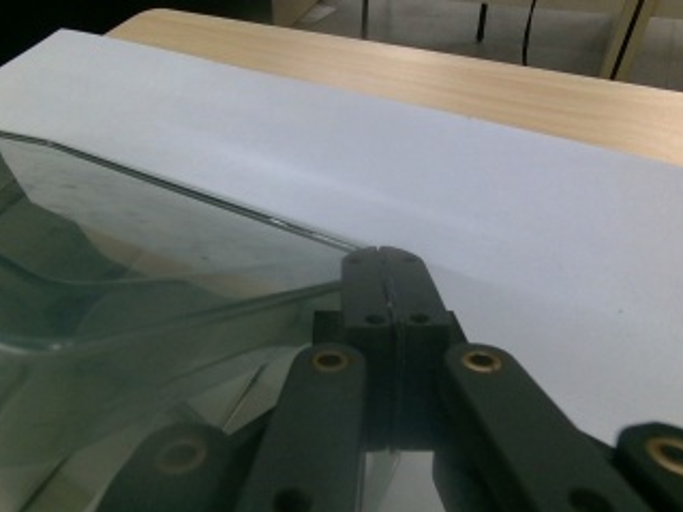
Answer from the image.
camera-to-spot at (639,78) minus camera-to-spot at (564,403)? 1187 mm.
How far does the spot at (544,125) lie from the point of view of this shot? 298 mm.
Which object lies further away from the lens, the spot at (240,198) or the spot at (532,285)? The spot at (240,198).
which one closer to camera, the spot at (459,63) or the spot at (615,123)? The spot at (615,123).
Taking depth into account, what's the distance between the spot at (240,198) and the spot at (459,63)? 211 mm.
